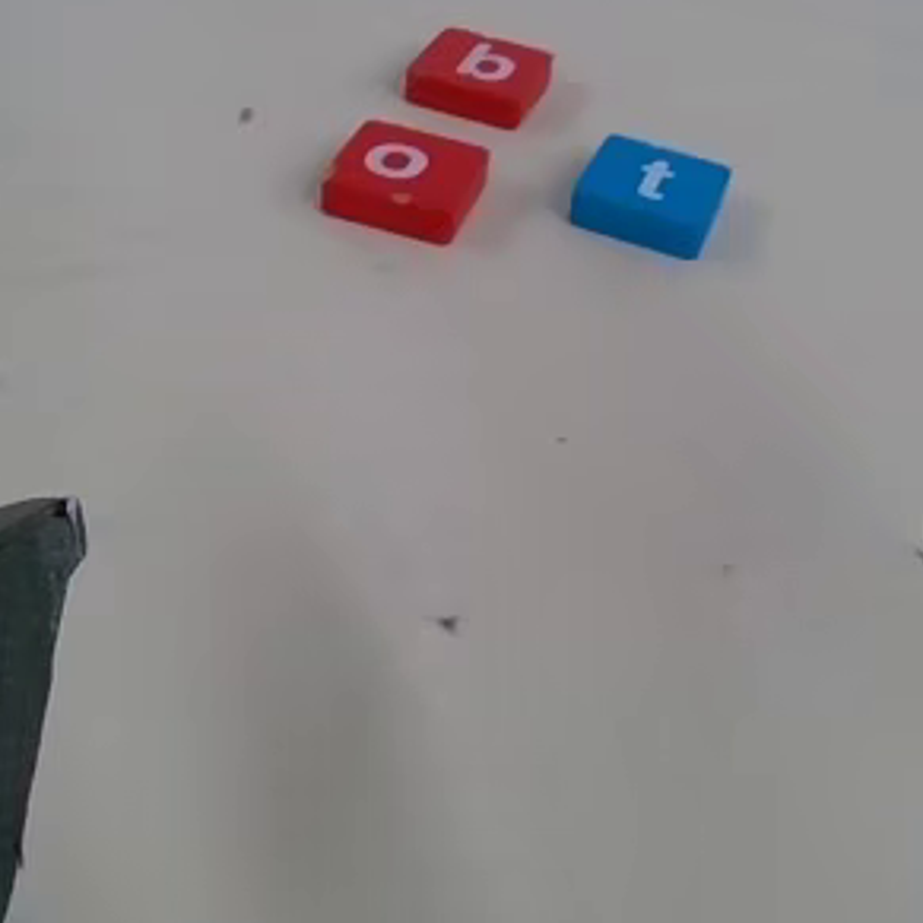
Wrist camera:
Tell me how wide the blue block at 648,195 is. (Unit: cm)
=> 3.1 centimetres
